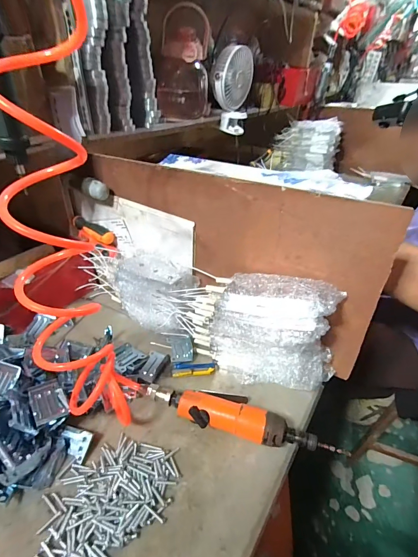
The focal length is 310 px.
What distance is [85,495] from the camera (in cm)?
34.1

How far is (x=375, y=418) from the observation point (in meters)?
1.056

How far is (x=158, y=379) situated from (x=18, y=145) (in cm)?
39.6

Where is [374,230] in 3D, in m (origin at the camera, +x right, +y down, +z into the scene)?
(0.190, -0.055, 0.362)

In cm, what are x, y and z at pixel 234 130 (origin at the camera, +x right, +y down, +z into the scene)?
(7.4, -43.5, 93.4)

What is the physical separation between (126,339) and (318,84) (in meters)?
1.313

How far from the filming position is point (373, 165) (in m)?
1.416

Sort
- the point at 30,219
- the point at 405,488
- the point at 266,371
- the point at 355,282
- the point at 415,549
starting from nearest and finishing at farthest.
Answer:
the point at 355,282 < the point at 266,371 < the point at 30,219 < the point at 415,549 < the point at 405,488

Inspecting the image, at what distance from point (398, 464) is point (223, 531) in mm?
1134

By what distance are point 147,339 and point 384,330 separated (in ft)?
2.225

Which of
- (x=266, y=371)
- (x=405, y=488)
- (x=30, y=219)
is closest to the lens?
(x=266, y=371)

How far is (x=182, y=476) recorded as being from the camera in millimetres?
365

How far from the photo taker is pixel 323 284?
391 mm

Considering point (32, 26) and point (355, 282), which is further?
point (32, 26)

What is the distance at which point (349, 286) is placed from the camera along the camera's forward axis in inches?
16.32

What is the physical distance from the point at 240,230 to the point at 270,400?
0.254 metres

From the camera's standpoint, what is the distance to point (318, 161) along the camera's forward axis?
125.5cm

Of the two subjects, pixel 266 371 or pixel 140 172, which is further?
pixel 140 172

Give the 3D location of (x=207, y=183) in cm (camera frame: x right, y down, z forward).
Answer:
(-0.1, -13.7, 45.6)

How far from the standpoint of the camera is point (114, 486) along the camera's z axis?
34.4 cm

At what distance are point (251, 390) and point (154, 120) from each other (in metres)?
0.582

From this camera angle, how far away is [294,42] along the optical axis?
4.053ft
